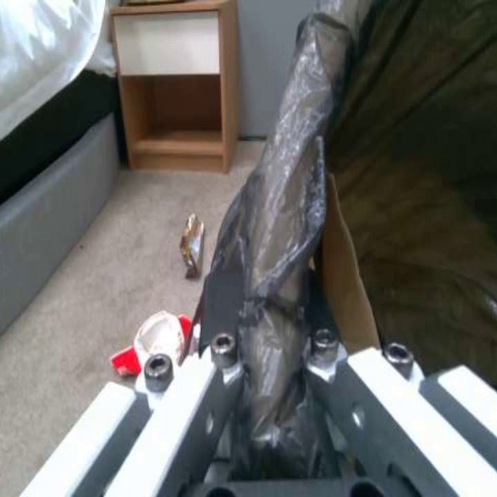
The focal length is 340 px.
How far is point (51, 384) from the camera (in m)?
0.641
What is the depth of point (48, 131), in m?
0.848
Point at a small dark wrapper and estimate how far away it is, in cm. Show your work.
Position in the image: (192, 233)
Opposite edges: (189, 277), (193, 213)
Span in pixels = sqrt((193 - 189)^2 + (277 - 213)^2) = 64 px
True span: about 18.6 cm
Distance from the camera = focal length * true span / span in pixels = 340 * 18.6 / 64 = 98.8 cm
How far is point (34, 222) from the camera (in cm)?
78.0
